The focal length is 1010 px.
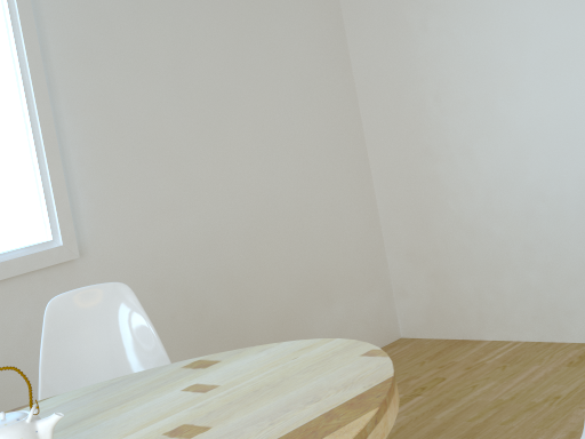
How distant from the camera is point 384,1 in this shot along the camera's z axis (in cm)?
507

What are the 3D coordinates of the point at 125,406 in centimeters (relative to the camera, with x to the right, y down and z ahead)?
(-38, 43, 239)

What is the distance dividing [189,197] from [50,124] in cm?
77

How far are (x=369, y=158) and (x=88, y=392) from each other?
3022mm

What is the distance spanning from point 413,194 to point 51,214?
201 cm

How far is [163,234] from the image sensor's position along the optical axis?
436 centimetres

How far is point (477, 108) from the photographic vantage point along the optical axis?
484 cm

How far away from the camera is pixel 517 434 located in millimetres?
3762

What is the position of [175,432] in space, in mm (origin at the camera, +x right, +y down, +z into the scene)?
(-237, 430, 2116)

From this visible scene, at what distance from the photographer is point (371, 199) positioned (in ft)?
17.6

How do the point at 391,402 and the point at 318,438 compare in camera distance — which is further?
the point at 391,402

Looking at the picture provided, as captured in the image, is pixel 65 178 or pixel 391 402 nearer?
pixel 391 402

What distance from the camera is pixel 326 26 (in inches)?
204

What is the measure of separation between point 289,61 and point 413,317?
1511 millimetres

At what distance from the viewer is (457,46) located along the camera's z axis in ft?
15.9

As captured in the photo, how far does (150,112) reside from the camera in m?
4.34

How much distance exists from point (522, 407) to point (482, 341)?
3.52 feet

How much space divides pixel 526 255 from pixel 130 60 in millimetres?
2070

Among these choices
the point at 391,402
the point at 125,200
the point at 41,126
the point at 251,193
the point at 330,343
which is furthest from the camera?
the point at 251,193

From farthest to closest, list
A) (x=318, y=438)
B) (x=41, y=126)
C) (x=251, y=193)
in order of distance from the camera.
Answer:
(x=251, y=193)
(x=41, y=126)
(x=318, y=438)

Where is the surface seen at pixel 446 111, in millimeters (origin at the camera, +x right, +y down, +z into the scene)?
(762, -534, 4965)

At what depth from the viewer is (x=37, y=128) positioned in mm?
3903

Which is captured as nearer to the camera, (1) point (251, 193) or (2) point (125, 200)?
(2) point (125, 200)
